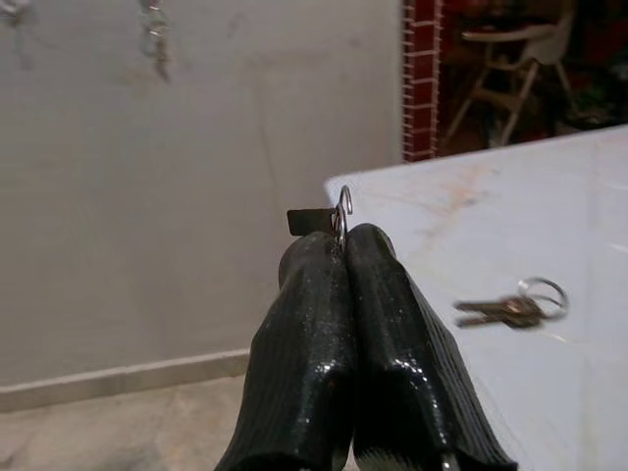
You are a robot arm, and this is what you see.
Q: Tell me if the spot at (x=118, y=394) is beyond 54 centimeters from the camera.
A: yes
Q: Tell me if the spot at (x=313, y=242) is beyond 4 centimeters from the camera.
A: yes
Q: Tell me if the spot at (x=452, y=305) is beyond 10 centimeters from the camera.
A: yes
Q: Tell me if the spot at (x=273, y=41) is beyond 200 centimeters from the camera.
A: no
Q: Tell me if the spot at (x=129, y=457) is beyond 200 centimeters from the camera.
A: no
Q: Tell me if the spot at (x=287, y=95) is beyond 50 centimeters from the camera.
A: yes
